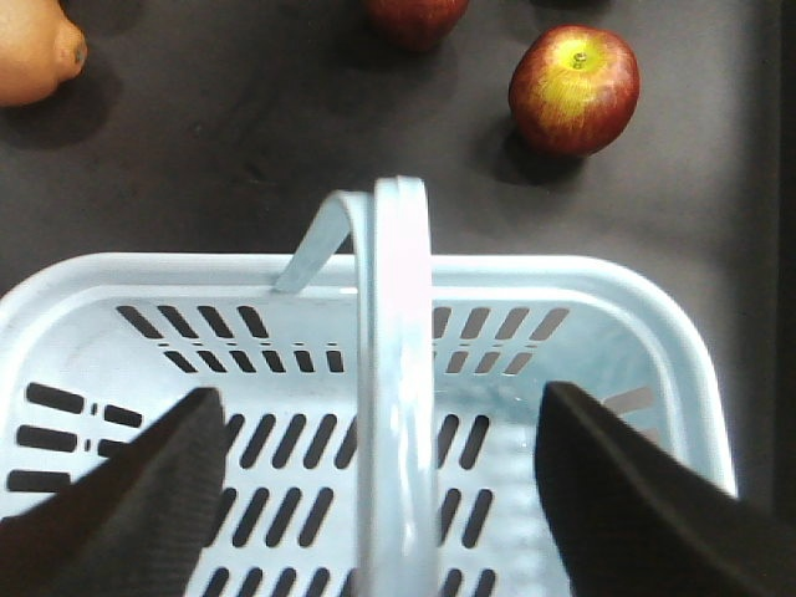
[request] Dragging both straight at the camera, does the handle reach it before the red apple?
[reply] Yes.
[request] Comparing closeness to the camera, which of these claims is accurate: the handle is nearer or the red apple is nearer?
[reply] The handle is nearer.
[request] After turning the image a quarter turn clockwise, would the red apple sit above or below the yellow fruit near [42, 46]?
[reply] Below.
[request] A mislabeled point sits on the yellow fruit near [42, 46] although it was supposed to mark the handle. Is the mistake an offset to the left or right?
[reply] Left.
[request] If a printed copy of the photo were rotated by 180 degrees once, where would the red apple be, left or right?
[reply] Left.
